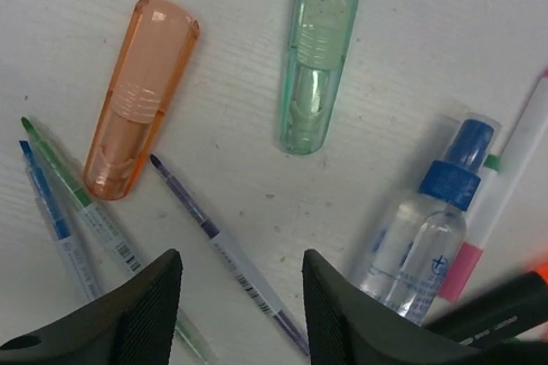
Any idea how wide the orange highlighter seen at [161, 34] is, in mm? I'd estimate 24 millimeters.
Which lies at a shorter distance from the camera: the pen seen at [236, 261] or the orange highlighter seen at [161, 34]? Looks like the orange highlighter.
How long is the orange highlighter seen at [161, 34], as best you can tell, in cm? About 8.5 centimeters.
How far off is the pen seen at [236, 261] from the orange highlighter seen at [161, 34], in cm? The distance is about 10.4 centimeters.
